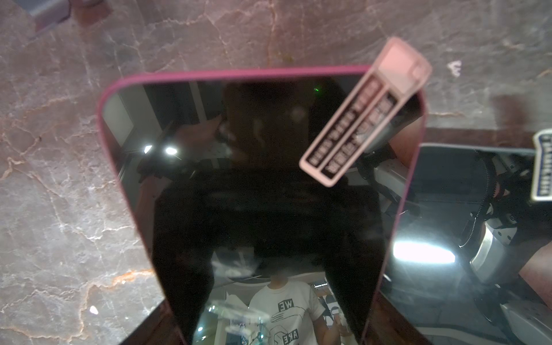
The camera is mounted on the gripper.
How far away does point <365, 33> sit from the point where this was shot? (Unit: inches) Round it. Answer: 3 inches
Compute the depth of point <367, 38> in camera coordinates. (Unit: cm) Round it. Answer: 8 centimetres
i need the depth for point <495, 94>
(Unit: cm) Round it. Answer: 7 centimetres
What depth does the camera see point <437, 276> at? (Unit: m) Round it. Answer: 0.09 metres
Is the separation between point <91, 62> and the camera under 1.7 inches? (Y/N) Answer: N
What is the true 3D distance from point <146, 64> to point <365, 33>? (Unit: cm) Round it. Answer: 11 centimetres
